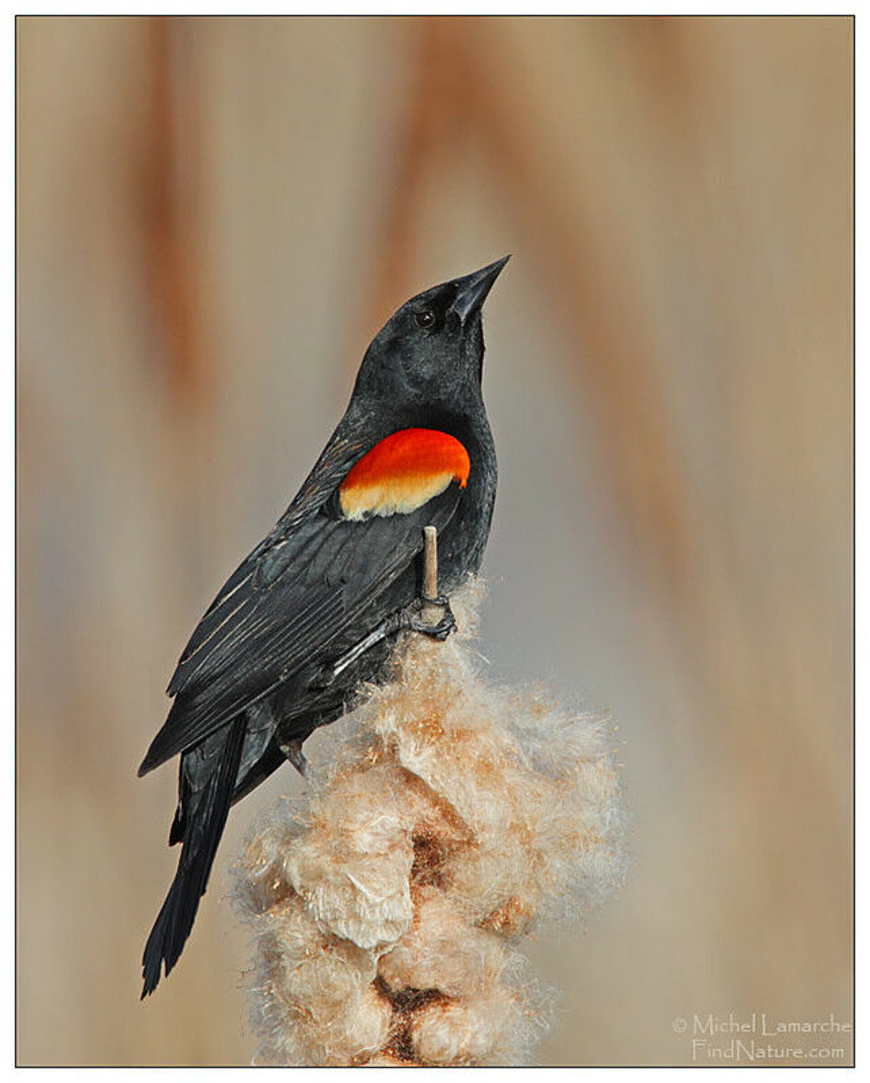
Between the red-winged blackbird and the point at (77,137), the one more in the foreground is the red-winged blackbird.
Seen from the camera, the point at (474,121) lies further off than the point at (403,813) by about 21.5cm.
The distance between the lens and the point at (316,881) is 33.1cm.
The point at (77,137) lies at a distance from the red-winged blackbird at (335,582) of about 23.7cm.
distance from the point at (403,813) to the point at (316,881) is roughly 2.4cm
